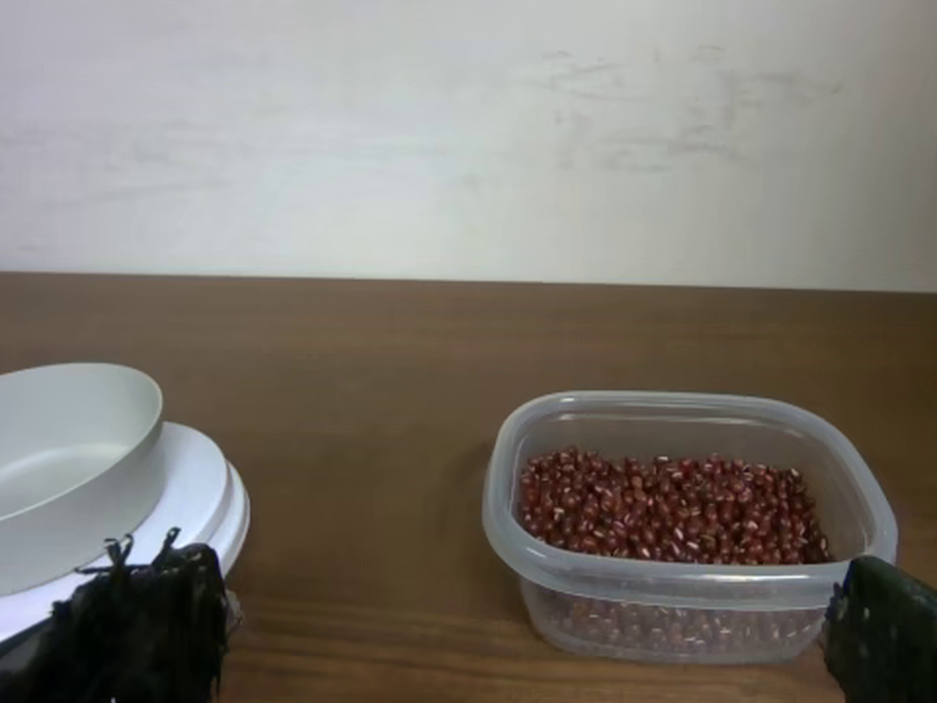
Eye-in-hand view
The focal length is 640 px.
(1) Give me the range from the camera to the bowl @ (41,477).
A) 6.6 cm B) 3.0 cm C) 31.0 cm D) 14.3 cm
Solution: C
(2) Sideways move to line up with the bowl @ (41,477), please.
A) right by 24.6 cm B) left by 24.6 cm
Solution: B
